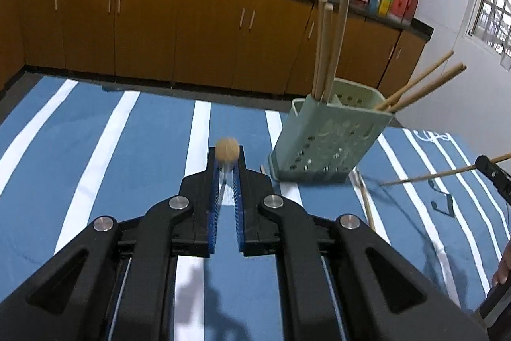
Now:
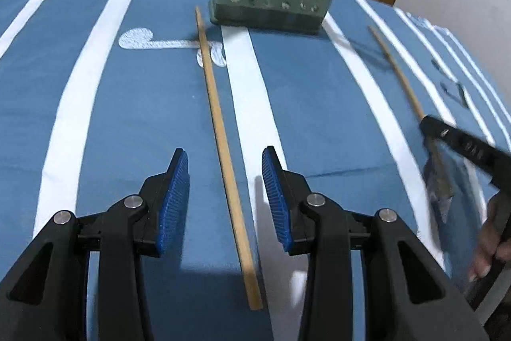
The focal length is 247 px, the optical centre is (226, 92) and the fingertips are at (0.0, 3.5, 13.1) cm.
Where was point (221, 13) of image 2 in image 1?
[281, 175]
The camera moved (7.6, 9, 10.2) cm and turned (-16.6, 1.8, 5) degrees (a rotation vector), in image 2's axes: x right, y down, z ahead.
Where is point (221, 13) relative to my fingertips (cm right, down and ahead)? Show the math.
In image 1: (281, 175)
Lens distortion: too large to triangulate
Estimated depth: about 24.0 cm
Right of the camera: about -0.5 cm
Down from the camera: about -7.9 cm
From the fingertips = (right, down, depth) - fingertips = (-0.5, -7.9, 24.0) - (0.0, 3.5, 13.1) = (-0.5, -11.4, 10.9) cm
Would closing now pinch that exact spot? no
